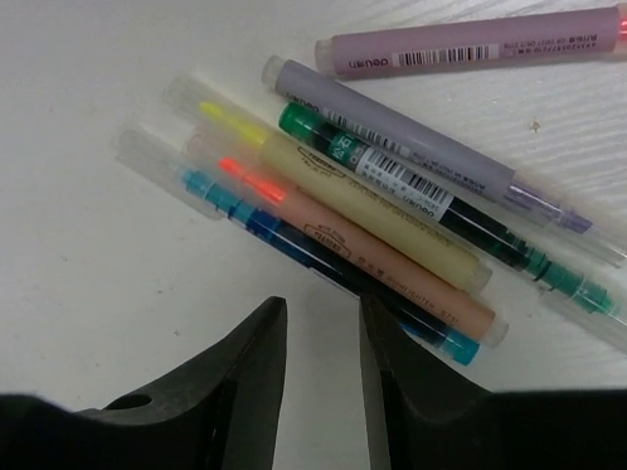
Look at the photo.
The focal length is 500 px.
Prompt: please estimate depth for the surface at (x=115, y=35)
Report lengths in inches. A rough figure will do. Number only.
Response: 7

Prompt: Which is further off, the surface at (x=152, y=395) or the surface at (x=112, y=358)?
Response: surface at (x=112, y=358)

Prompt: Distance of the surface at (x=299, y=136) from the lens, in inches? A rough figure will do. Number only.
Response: 6

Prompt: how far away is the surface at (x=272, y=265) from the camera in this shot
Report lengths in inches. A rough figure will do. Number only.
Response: 7

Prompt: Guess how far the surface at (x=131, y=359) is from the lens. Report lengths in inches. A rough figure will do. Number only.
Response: 8

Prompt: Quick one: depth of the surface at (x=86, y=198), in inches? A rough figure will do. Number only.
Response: 8

